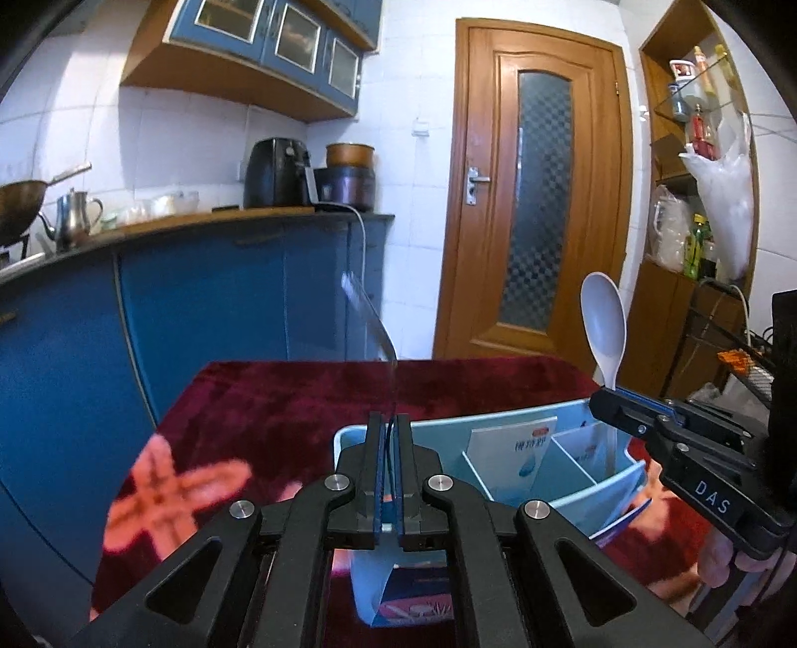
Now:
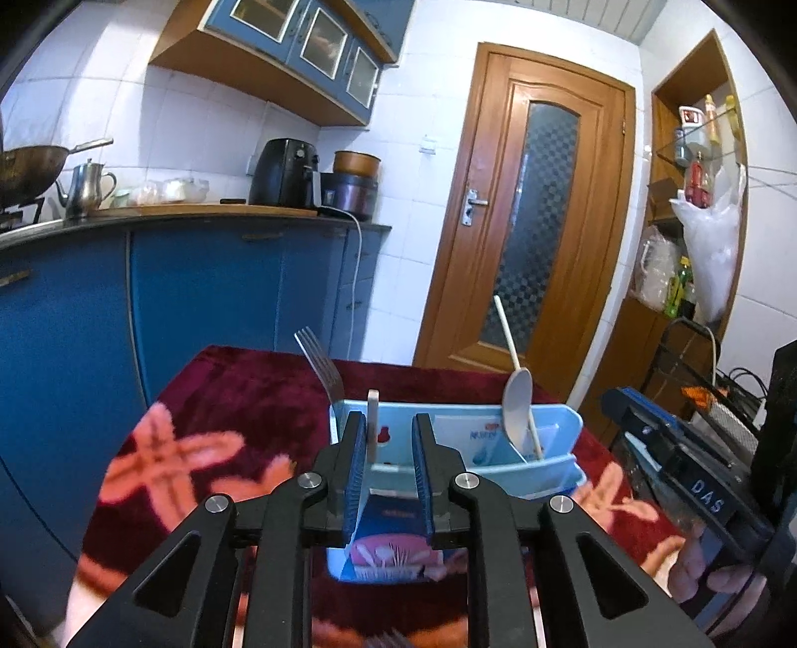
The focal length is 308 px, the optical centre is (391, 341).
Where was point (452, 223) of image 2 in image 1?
[456, 204]
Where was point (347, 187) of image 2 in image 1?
[343, 180]
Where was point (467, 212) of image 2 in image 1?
[470, 191]
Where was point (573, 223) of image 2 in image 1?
[580, 191]
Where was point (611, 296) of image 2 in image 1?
[628, 262]
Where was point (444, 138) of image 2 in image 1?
[436, 119]
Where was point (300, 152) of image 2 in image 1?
[289, 150]
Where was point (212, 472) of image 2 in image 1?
[217, 509]
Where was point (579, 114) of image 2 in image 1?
[570, 79]
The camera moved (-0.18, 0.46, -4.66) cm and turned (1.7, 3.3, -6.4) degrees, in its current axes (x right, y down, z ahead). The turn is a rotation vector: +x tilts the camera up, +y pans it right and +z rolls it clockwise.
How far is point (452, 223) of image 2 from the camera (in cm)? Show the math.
Match in image 1: (456, 204)
Lens distortion: too large to triangulate
Depth by eye: about 136.8 cm
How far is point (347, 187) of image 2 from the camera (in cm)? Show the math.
Match in image 1: (343, 180)
Lens distortion: too large to triangulate
Depth by eye: about 122.6 cm
